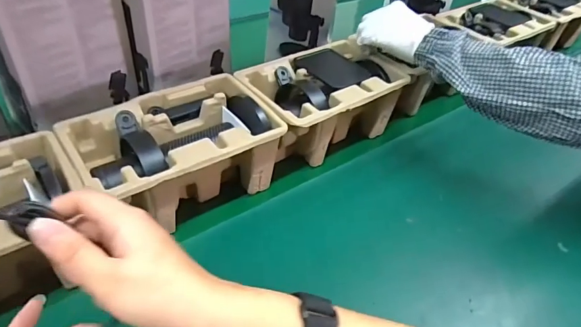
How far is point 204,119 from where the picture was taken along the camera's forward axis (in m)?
0.519

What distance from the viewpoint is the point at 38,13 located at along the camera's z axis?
0.451 m

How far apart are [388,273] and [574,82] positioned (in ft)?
1.005

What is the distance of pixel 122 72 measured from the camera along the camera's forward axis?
57.4 cm

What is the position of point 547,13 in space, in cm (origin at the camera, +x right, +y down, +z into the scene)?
(55.7, -32.6, 88.0)

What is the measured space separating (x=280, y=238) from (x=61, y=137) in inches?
10.31

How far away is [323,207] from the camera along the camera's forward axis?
0.514m

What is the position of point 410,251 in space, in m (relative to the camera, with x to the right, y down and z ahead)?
(0.144, 0.106, 0.487)

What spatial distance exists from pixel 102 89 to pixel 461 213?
0.519 meters

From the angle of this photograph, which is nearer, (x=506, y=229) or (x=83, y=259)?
(x=83, y=259)

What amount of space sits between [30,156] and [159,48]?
0.216 meters

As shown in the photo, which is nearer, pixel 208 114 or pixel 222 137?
pixel 222 137

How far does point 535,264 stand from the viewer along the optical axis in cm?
48.1

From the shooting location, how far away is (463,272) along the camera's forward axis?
1.555 feet

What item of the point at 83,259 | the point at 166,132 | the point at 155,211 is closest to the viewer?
the point at 83,259

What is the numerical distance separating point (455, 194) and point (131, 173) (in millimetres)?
425

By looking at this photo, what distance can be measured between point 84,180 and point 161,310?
0.215 meters

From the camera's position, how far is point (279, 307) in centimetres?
25.4

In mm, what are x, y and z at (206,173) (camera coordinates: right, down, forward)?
(-103, 12, 498)

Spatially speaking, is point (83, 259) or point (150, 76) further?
point (150, 76)

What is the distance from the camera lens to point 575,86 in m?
0.466

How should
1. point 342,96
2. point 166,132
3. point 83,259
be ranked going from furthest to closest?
point 342,96, point 166,132, point 83,259

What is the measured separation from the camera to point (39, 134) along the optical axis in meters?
0.436
